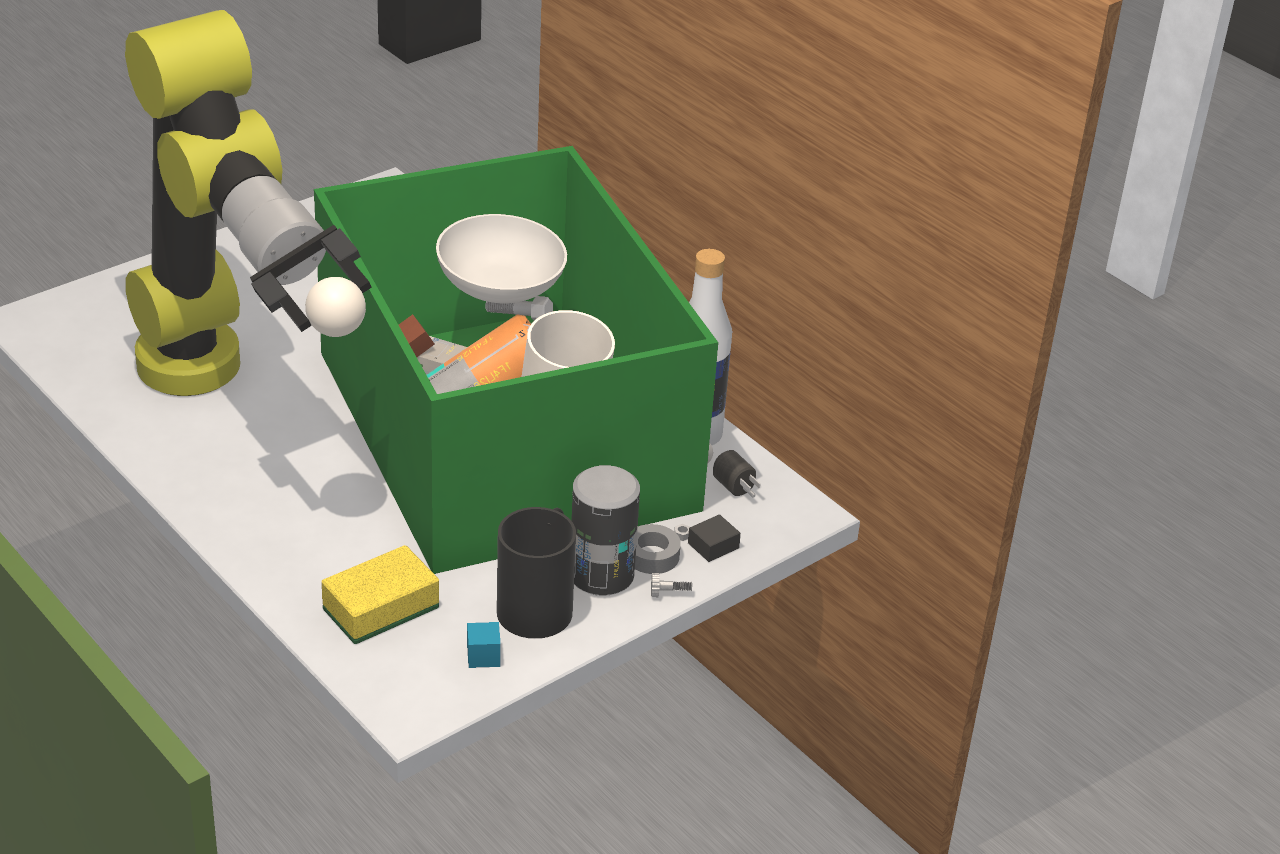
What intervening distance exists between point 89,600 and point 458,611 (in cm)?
119.3

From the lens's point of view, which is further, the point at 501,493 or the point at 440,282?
the point at 440,282

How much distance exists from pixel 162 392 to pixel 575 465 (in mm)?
519

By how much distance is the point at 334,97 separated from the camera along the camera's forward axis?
4385 mm

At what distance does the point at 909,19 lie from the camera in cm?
233.8

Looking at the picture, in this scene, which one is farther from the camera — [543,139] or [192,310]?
[543,139]

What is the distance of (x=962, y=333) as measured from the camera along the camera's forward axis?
245.3 centimetres

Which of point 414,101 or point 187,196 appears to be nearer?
point 187,196

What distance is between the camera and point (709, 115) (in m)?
2.674

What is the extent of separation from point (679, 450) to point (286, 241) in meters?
0.455

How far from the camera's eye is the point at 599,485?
215.5cm

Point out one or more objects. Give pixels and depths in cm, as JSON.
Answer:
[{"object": "charger", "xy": [735, 473], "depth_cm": 232.3}]

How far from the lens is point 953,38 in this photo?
7.534 ft

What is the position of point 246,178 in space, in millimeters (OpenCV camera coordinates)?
(-385, -243, 2150)

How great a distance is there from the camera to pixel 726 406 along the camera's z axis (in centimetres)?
287.2

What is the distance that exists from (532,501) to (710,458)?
0.799ft

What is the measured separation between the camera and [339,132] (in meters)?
4.279

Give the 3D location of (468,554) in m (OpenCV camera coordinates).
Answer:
(-0.174, 0.129, 2.225)
